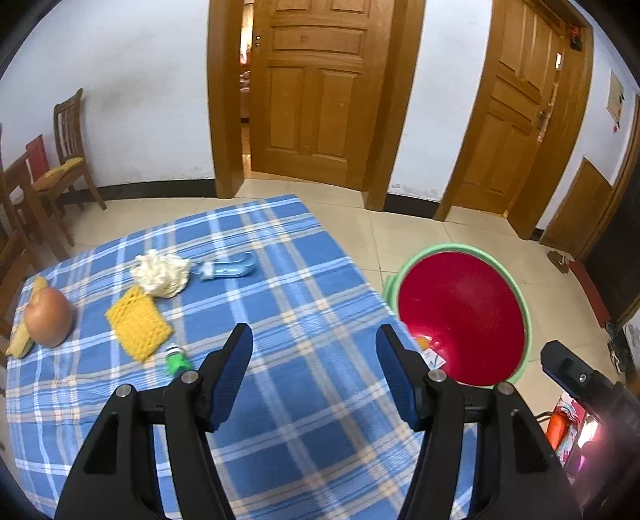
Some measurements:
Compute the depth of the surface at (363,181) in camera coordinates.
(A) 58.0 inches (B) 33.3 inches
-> (A)
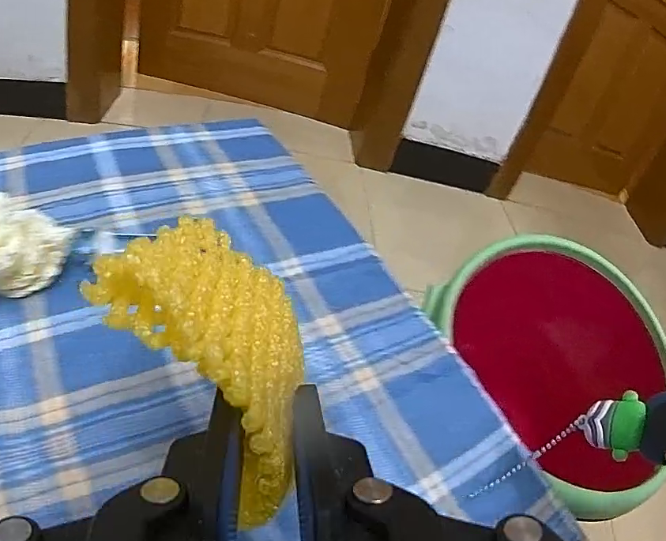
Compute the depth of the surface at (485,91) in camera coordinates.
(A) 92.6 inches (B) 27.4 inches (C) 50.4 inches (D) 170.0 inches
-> (C)
